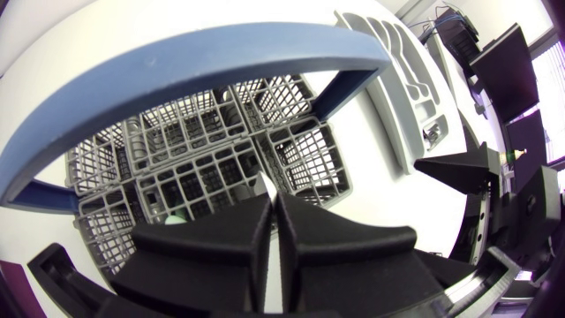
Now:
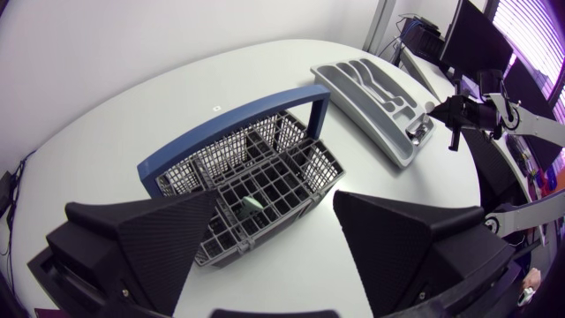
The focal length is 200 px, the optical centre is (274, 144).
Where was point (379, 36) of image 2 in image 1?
[418, 11]
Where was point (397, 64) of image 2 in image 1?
[423, 44]
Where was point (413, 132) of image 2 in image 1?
[427, 131]
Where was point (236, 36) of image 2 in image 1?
out of view
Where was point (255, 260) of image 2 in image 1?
hidden
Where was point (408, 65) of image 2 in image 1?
[433, 51]
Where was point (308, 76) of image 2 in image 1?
[328, 18]
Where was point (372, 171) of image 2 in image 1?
[372, 167]
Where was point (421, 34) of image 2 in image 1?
[459, 30]
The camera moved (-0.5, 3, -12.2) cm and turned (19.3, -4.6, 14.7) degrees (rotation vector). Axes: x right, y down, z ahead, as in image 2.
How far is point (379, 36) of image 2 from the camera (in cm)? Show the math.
Match in image 1: (418, 11)
Lens distortion: too large to triangulate
Estimated depth ≈ 74.0 cm
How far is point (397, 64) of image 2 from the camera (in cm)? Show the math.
Match in image 1: (423, 44)
Lens distortion: too large to triangulate
Estimated depth ≈ 122.3 cm
